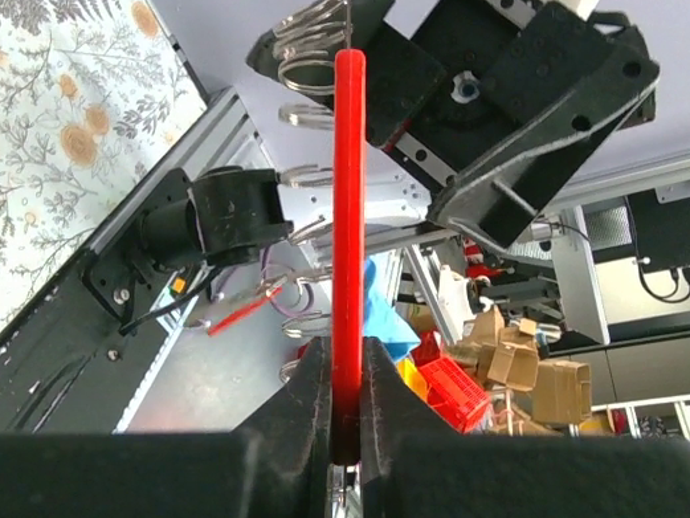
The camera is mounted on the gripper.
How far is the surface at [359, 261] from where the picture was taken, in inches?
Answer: About 4.4 inches.
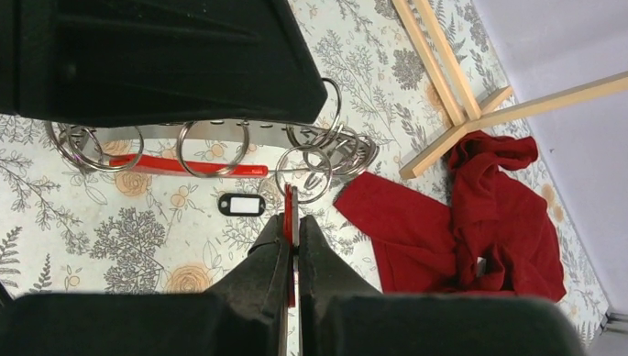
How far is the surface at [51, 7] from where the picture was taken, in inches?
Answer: About 2.6 inches.
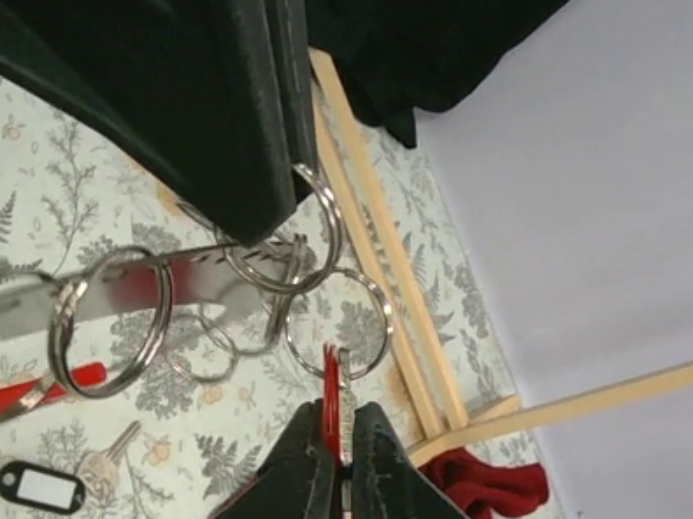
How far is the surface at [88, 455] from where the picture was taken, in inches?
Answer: About 16.4 inches.
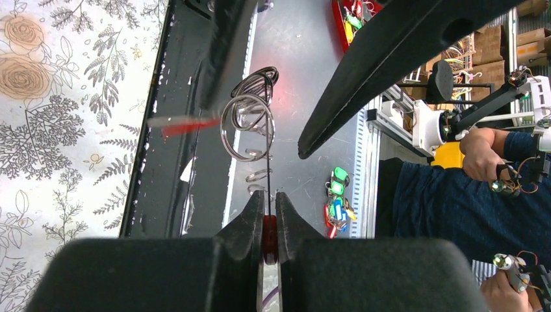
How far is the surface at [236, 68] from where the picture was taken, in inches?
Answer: About 16.3 inches.
